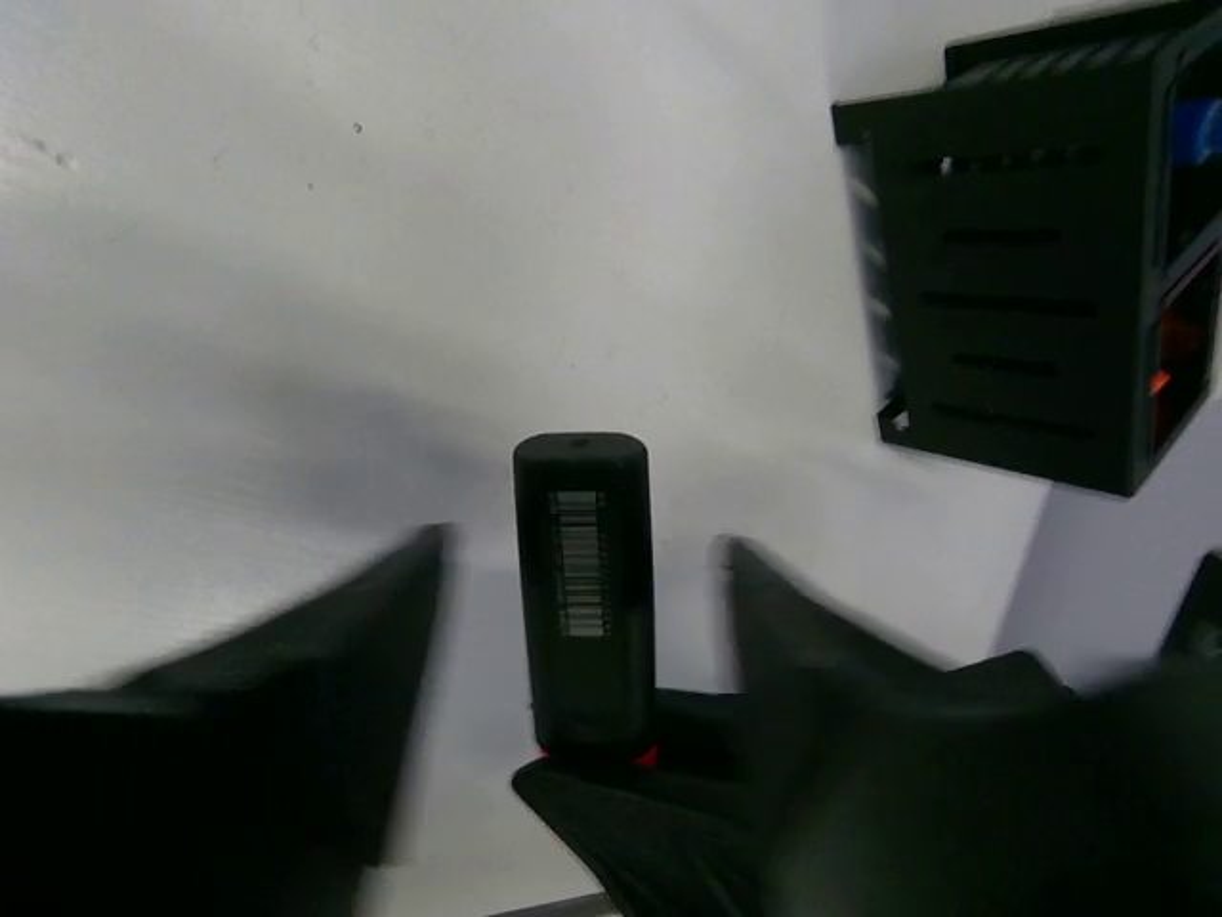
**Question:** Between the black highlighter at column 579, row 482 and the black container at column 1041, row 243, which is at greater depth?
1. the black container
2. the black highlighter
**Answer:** 1.

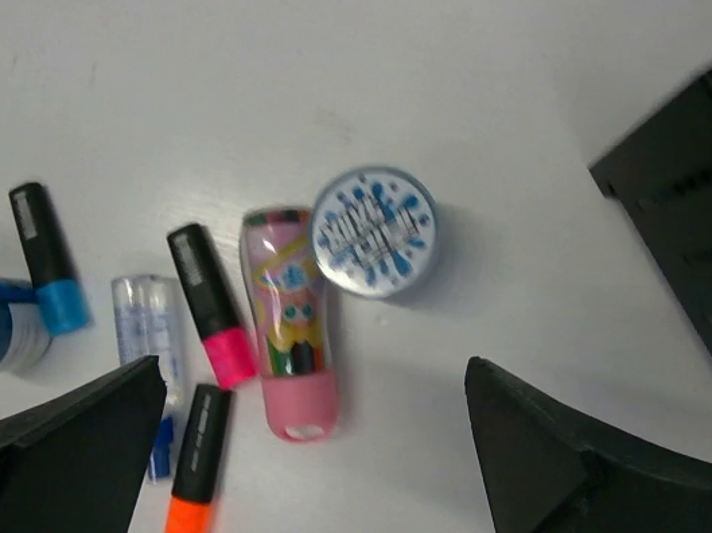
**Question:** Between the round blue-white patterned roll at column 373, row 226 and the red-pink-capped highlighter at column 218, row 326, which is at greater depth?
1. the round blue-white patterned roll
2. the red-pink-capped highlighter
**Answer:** 2.

